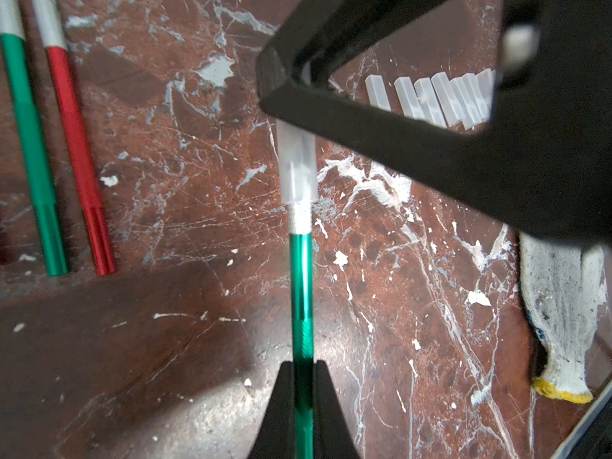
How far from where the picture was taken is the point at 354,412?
156 mm

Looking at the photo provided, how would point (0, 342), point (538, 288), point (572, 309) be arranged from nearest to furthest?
1. point (0, 342)
2. point (538, 288)
3. point (572, 309)

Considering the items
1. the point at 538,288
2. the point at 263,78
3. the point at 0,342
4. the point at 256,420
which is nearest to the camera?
the point at 263,78

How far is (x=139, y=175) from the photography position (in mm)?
123

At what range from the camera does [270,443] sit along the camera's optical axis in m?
0.061

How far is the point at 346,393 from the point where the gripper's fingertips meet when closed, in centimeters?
7.8

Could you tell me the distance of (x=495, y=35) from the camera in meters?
0.256

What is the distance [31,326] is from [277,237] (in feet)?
0.361

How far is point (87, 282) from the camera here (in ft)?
0.364

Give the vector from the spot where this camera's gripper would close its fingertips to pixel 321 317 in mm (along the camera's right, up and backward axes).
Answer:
(10, 1, -58)

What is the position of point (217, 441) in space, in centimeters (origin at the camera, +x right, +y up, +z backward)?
(-4.3, -9.8, -12.6)

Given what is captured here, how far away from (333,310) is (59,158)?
0.502ft

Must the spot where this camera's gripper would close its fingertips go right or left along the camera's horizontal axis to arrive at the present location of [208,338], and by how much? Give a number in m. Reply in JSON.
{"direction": "left", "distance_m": 0.048}

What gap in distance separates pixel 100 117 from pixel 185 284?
3.29 inches

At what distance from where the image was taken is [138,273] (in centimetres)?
11.9

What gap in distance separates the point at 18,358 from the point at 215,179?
0.342 feet

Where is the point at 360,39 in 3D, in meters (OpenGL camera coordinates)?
(0.015, 0.048, -0.070)

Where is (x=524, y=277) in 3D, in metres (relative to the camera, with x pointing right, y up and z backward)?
(0.193, -0.040, -0.230)

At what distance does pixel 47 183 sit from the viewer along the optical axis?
0.104 m

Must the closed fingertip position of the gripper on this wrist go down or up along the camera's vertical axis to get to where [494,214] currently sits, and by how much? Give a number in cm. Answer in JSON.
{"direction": "up", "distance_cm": 5.2}

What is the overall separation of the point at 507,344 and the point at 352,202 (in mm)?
184

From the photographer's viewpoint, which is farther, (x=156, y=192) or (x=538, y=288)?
(x=538, y=288)

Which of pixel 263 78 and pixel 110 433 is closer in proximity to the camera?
pixel 263 78

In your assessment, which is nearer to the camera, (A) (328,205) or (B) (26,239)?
(B) (26,239)

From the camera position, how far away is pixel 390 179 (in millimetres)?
184

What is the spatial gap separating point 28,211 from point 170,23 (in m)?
0.109

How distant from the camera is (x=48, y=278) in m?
0.106
